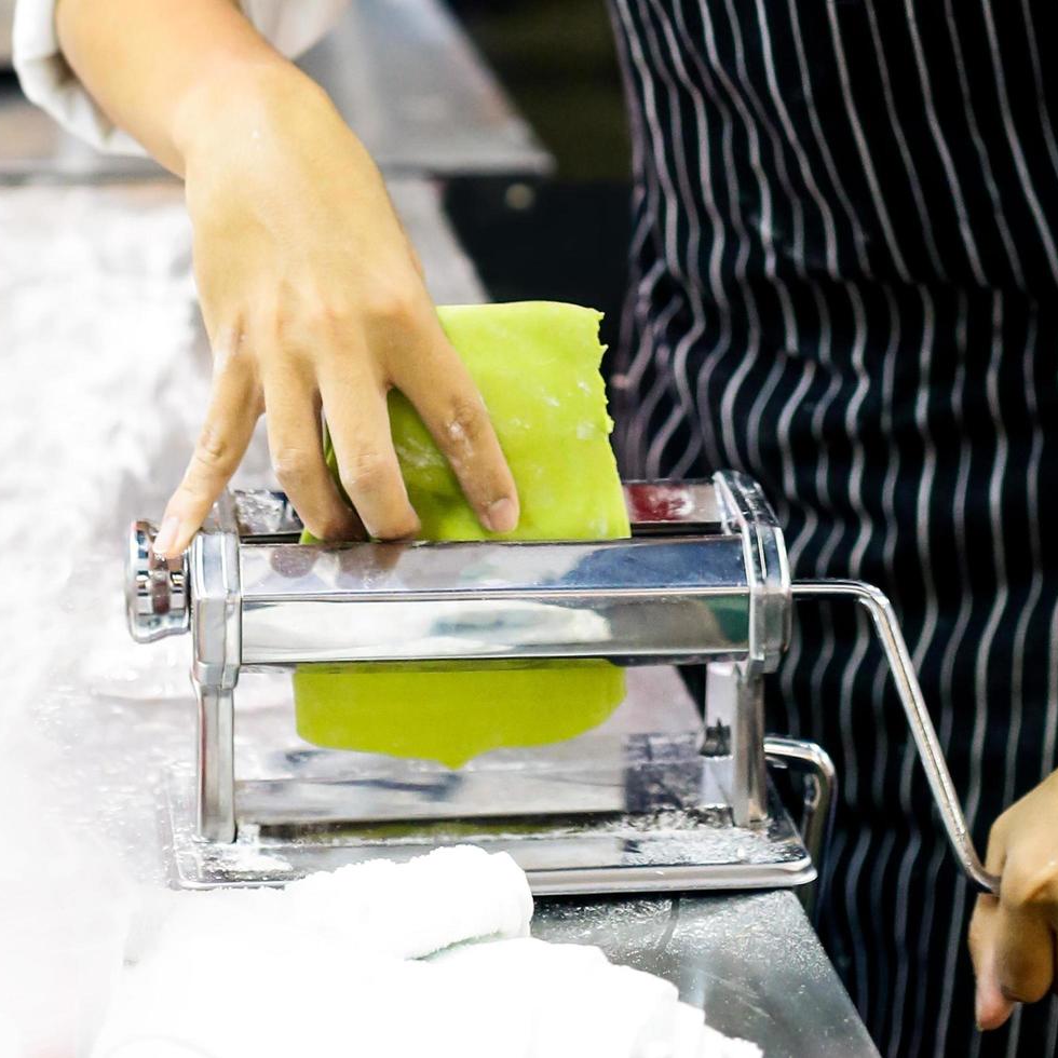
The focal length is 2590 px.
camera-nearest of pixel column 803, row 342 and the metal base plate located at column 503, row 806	the metal base plate located at column 503, row 806
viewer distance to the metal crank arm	85.7 cm
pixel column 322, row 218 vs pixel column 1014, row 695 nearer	pixel column 322, row 218
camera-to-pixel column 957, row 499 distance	103.8 cm
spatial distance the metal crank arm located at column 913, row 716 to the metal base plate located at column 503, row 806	14.0 cm
